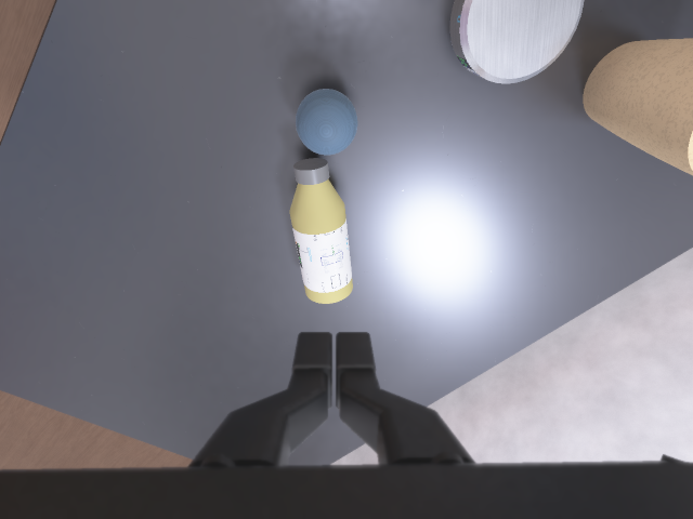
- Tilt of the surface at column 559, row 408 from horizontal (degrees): 90°
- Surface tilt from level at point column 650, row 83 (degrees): 87°
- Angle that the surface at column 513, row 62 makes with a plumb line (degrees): 90°
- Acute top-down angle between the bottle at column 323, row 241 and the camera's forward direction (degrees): 3°
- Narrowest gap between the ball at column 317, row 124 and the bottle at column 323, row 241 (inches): 0.3 inches
